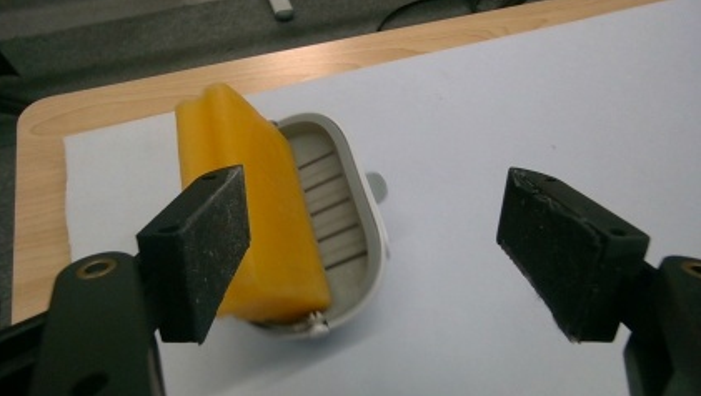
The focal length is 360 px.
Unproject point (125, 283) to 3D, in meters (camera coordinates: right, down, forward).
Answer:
(-0.041, 0.016, 0.066)

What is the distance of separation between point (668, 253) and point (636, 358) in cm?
26.5

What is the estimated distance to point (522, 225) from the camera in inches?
3.79

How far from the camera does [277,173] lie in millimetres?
198

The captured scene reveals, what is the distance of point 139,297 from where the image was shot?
63 millimetres

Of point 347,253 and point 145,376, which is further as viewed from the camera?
point 347,253

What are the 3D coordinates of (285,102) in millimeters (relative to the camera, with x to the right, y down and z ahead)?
(-53, -78, 294)

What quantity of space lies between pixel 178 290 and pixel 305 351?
15.2cm

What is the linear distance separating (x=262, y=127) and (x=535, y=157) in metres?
0.216

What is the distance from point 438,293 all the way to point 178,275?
7.39 inches

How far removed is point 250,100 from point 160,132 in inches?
2.82

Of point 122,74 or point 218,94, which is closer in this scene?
point 218,94

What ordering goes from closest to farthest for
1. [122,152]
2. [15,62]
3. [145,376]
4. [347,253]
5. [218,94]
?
[145,376] < [218,94] < [347,253] < [122,152] < [15,62]

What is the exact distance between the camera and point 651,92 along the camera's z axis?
33.5cm

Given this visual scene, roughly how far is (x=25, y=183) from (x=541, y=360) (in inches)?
14.23

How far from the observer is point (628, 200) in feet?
0.908

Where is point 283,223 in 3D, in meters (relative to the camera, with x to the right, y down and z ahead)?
(-0.033, 0.013, 0.179)

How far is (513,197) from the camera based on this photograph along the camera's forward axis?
9.9 cm

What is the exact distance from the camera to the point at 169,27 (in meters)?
1.191

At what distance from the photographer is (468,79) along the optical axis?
1.066 feet

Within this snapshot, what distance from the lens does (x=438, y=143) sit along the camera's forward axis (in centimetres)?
28.7

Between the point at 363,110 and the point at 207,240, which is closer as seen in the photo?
the point at 207,240

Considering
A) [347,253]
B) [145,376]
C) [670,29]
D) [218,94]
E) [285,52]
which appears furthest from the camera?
[670,29]
